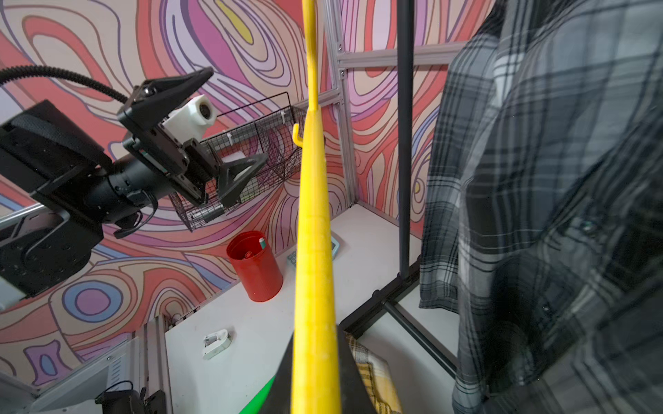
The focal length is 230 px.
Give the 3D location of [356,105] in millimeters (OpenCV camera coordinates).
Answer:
(112, -299, 729)

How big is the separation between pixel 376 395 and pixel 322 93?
26.78 inches

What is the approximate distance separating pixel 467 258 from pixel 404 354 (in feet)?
1.074

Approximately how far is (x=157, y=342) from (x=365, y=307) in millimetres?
540

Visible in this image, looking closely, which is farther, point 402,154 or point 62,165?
point 402,154

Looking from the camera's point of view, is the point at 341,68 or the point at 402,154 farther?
the point at 341,68

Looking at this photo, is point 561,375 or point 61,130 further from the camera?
point 61,130

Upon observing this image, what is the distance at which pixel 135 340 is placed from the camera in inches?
24.17

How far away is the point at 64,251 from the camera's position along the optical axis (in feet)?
0.794

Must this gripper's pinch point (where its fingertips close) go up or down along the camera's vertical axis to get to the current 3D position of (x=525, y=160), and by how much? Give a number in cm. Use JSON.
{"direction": "up", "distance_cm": 8.6}

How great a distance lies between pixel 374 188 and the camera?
2.778 ft

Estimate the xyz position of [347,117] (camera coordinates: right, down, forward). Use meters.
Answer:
(0.091, -0.276, 0.766)

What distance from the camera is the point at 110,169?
26.0cm

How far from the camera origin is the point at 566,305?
0.199m

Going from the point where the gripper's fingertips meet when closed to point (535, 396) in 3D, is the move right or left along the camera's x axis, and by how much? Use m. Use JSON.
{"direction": "right", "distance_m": 0.143}

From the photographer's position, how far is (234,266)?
571mm

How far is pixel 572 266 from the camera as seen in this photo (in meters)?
0.187

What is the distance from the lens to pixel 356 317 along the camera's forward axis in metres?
0.514

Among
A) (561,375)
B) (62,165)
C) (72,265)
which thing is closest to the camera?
(561,375)

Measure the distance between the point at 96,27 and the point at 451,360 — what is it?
2.852ft

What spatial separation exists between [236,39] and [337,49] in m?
0.277

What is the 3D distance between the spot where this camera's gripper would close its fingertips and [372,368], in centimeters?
33.2

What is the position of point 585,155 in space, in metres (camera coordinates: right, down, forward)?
(0.189, -0.034, 0.165)

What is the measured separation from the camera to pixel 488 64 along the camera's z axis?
0.871ft

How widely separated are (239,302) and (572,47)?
2.362 feet

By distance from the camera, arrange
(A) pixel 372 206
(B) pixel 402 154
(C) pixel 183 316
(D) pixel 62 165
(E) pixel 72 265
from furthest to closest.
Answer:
(A) pixel 372 206, (C) pixel 183 316, (B) pixel 402 154, (E) pixel 72 265, (D) pixel 62 165

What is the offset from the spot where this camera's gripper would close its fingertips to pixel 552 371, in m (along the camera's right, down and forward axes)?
(0.140, 0.045, 0.050)
